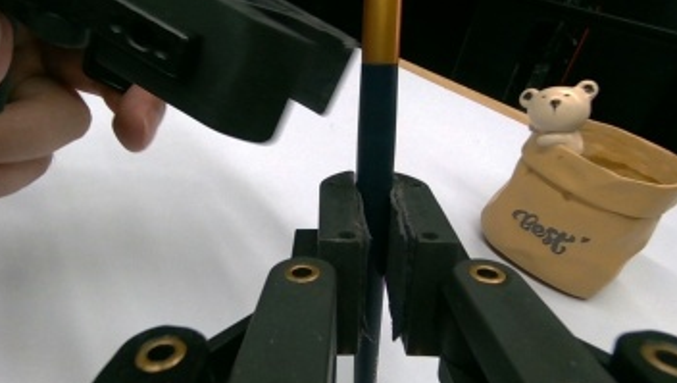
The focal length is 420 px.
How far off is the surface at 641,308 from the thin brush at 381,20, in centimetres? 24.2 centimetres.
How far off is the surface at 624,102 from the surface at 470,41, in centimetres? 67.3 centimetres.
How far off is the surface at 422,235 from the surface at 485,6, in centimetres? 145.4 centimetres.
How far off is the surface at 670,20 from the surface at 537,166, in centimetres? 153.5 centimetres.
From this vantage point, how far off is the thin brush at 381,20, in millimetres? 79 millimetres.
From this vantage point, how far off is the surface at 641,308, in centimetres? 23.2 centimetres.
